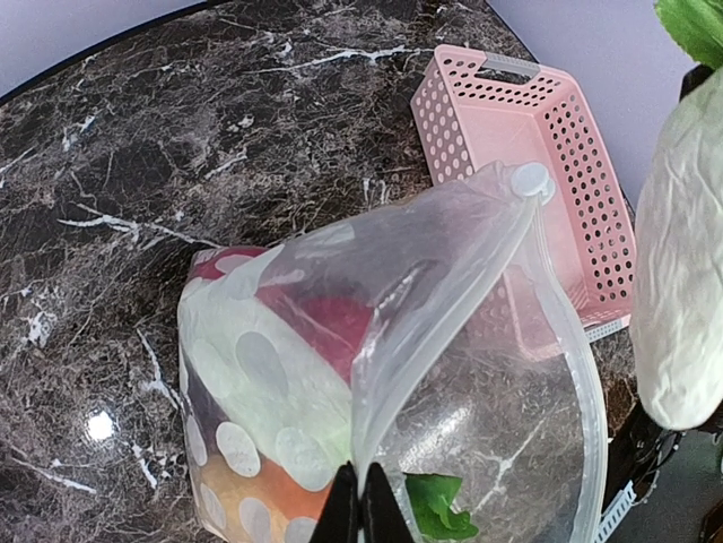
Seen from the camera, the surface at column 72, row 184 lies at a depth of 27.6 cm.
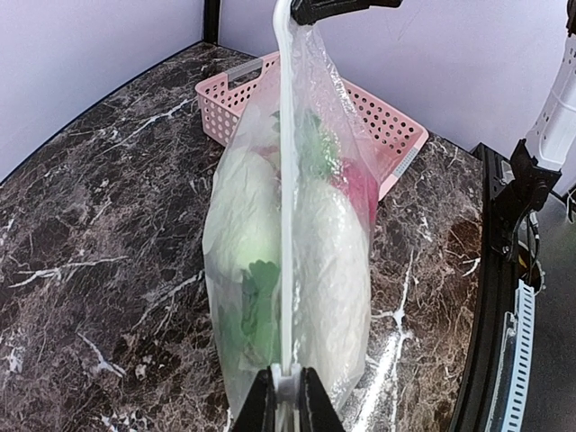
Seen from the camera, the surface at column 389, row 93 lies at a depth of 62.9 cm.
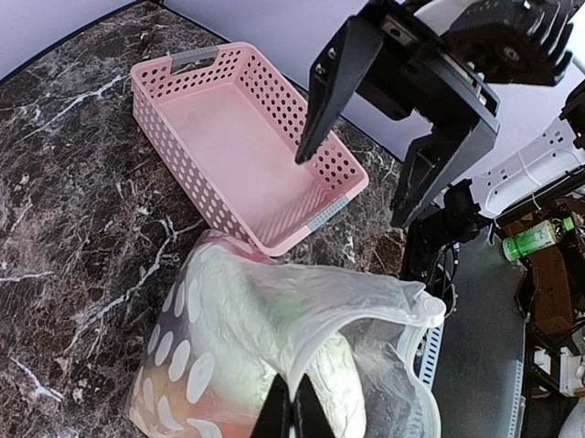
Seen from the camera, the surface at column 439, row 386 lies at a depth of 43.4 cm.
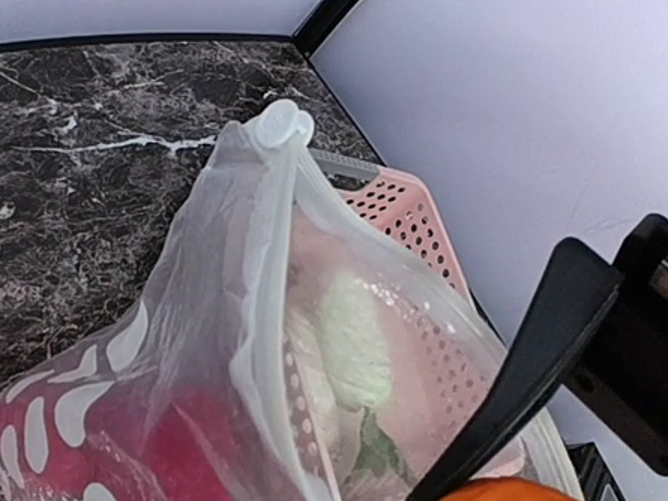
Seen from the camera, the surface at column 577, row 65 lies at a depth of 53.8 cm.
